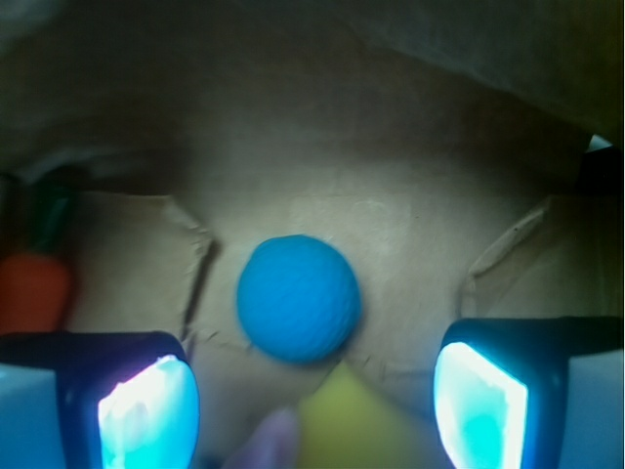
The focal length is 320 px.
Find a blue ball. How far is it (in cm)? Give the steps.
Location: (298, 298)
Edges: (242, 271), (355, 328)
Size in the image = sqrt((355 - 242)^2 + (328 - 271)^2) = 127 px
Real size ≈ 4.0 cm
Depth = focal length * real size / size in the image = 320 * 4.0 / 127 = 10.1 cm
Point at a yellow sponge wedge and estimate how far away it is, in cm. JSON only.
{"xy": [356, 425], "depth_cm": 9.1}
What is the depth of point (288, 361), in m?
0.098
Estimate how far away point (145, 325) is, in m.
0.135
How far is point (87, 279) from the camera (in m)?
0.145
